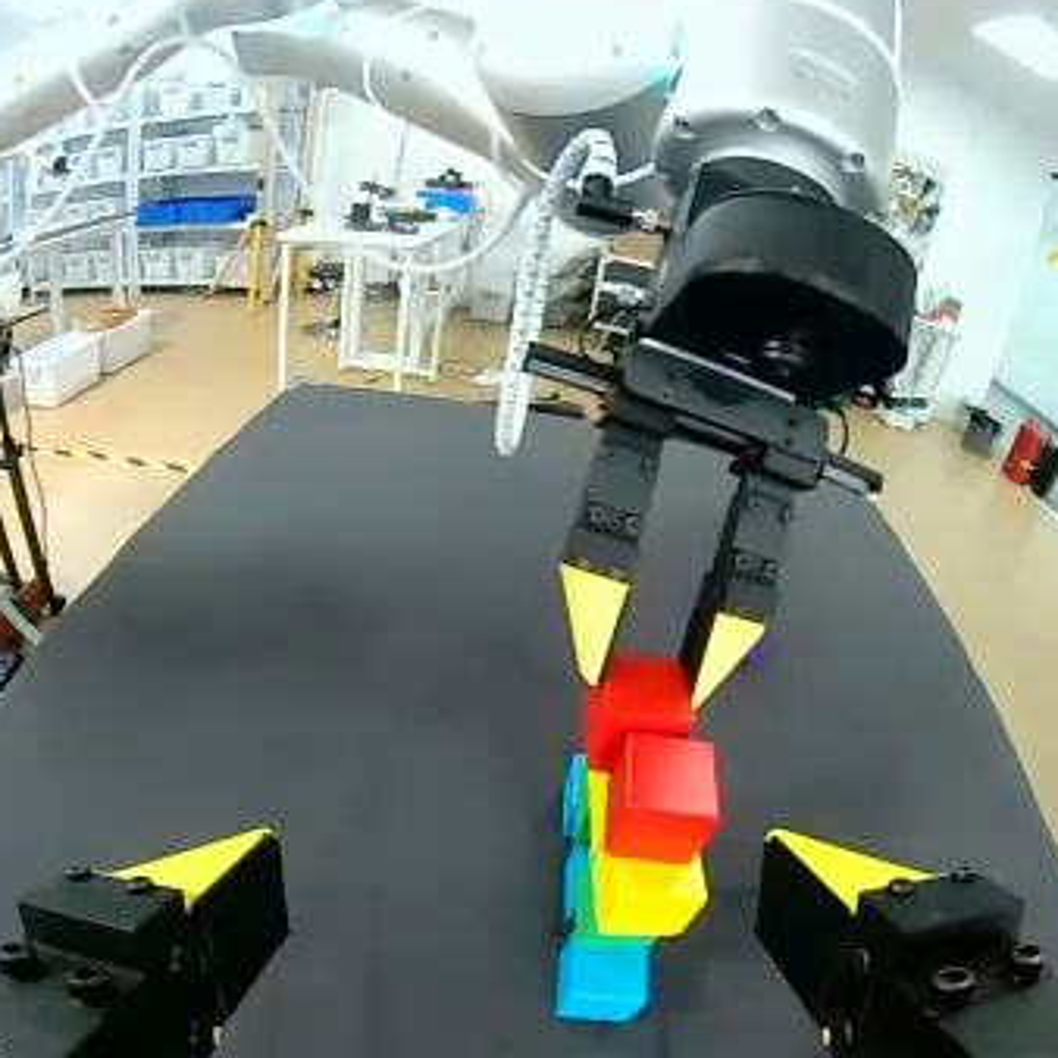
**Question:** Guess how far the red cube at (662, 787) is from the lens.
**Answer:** 192 mm.

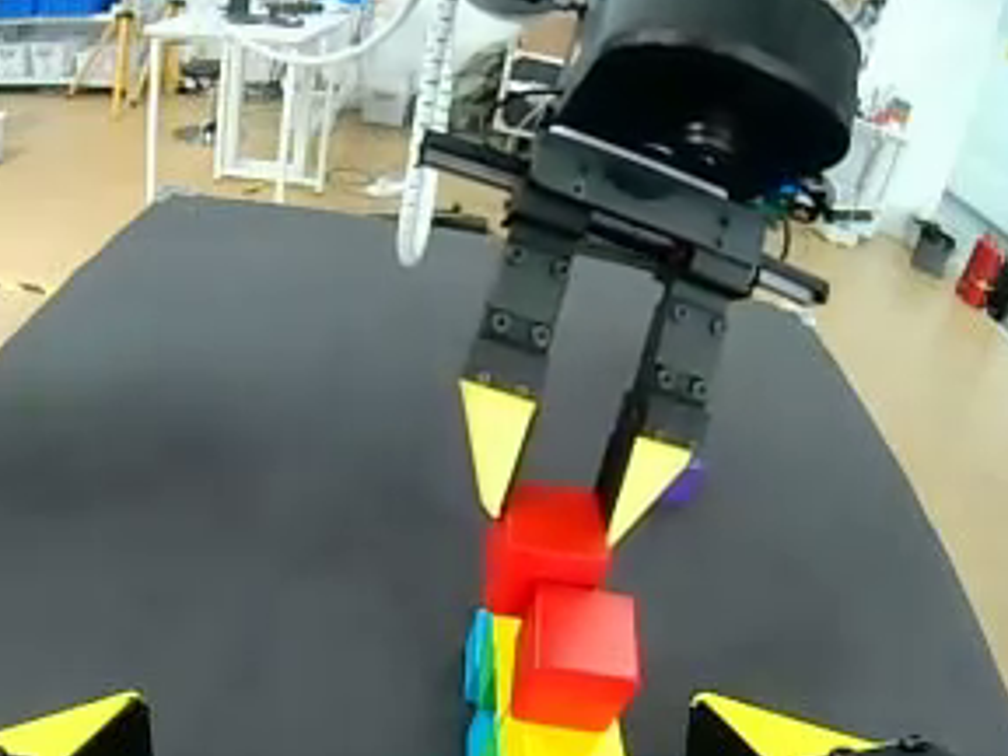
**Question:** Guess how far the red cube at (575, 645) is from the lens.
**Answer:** 192 mm.

